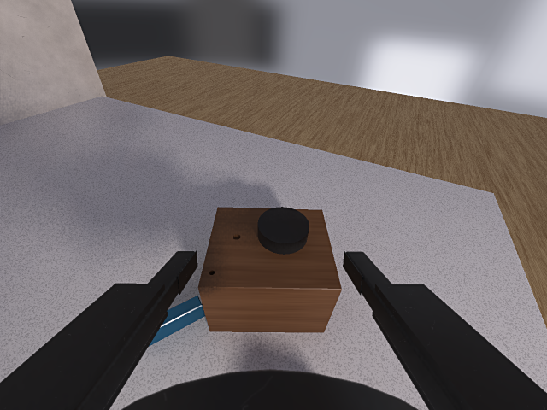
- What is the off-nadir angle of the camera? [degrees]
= 50
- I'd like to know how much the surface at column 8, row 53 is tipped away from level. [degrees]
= 90
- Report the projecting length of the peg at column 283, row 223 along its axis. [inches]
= 0.6
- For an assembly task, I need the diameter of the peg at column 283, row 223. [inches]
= 1.8
